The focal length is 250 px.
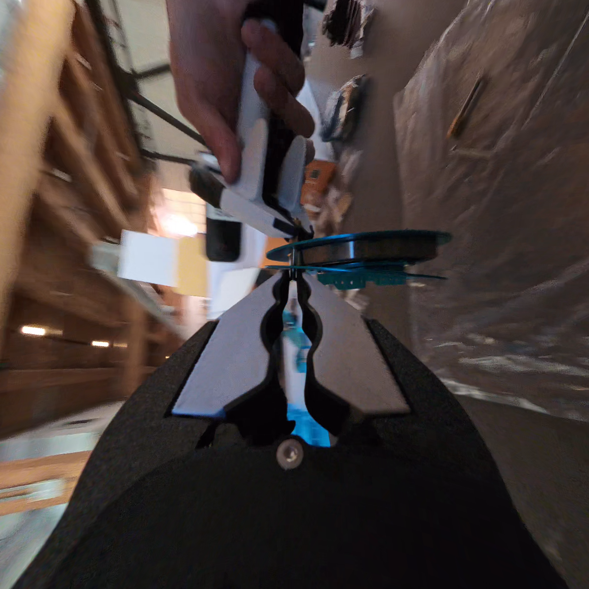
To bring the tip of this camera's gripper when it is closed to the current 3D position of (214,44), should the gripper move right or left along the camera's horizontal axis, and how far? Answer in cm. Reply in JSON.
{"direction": "left", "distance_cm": 4.7}

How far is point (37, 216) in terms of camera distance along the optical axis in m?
3.622

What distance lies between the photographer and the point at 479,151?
18.8cm

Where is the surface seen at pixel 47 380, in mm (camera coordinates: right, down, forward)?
(-3468, 1206, 3464)

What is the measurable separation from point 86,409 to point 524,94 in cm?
683.2

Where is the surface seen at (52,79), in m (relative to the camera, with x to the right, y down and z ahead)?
(-2.856, -2.534, 2.914)

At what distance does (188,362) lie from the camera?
0.251 ft

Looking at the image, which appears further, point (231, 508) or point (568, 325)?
point (568, 325)

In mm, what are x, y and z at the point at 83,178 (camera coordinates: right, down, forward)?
(-3791, -2093, 4442)

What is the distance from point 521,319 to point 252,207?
187 millimetres

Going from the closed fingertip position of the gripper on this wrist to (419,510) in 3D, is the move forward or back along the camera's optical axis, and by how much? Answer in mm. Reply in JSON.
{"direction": "back", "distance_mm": 109}

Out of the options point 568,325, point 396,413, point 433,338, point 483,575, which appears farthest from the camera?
point 433,338

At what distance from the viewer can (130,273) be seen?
3.785ft

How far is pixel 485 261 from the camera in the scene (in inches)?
7.19

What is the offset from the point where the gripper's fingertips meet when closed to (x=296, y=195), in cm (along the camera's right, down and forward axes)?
(0.1, -5.2, 1.4)

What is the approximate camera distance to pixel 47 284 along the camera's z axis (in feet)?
11.179

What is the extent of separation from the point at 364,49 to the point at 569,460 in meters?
0.477

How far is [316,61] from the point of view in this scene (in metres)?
0.502

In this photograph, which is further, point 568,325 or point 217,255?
point 217,255

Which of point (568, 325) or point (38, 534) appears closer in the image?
point (568, 325)

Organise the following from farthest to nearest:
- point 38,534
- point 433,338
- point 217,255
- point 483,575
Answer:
point 38,534 > point 217,255 > point 433,338 > point 483,575

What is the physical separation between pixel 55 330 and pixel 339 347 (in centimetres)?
560.1

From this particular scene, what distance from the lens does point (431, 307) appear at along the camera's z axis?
0.226 meters

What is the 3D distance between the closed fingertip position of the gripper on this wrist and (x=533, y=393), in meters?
0.167

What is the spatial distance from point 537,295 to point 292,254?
15.4 centimetres

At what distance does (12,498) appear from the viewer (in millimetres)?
1787

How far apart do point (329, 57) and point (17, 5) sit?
4141mm
